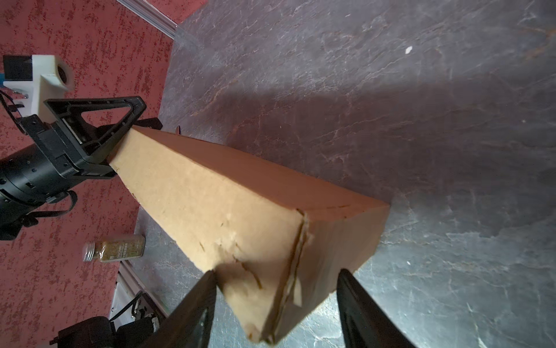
Give the horizontal offset in the image from the fingertips to the box at (x=263, y=224). Measure in inches. Just the number. Use signs: + is right.
-0.2
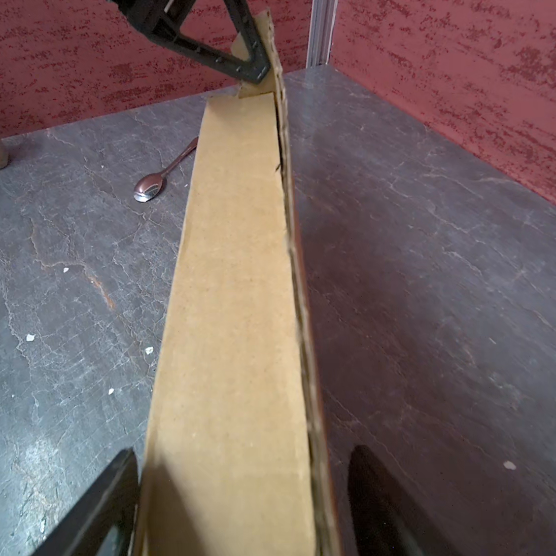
Give the horizontal offset in the image from the fingertips to the metal spoon at (x=150, y=185). Measure in inches. Just the number. Use signs: + is right.
-4.8
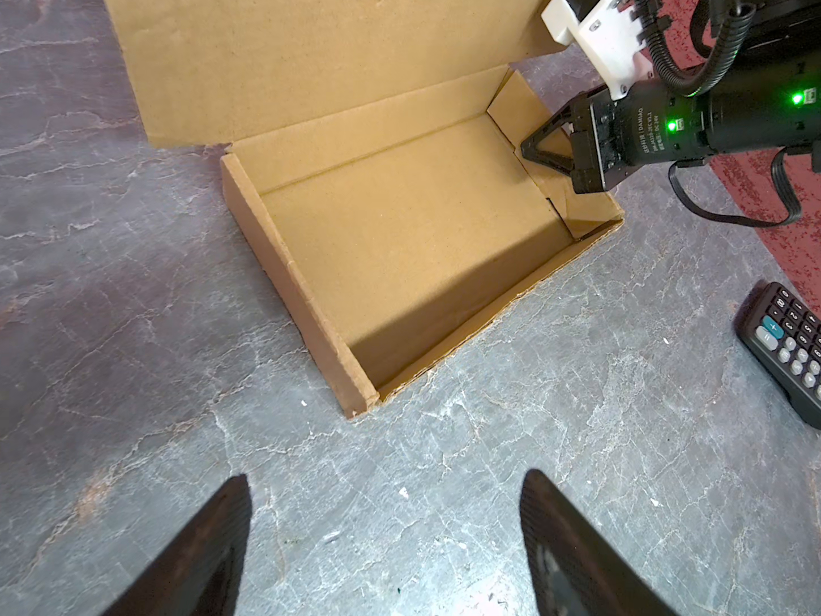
Give the horizontal offset in the image from the fingertips to the lid at (x=270, y=33). Measure in inches. Just the number. Use signs: + is right.
-2.1
